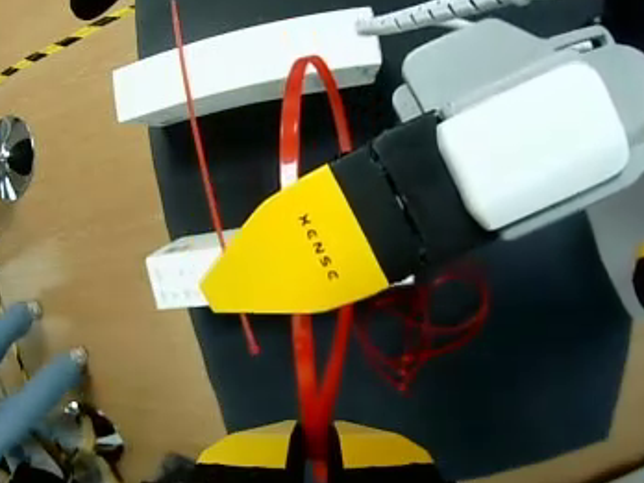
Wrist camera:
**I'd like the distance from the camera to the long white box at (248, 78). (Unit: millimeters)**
352 mm

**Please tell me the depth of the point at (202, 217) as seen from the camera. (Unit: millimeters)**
498 mm

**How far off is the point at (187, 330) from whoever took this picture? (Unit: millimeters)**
1394 mm

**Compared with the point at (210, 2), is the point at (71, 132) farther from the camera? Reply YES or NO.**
YES

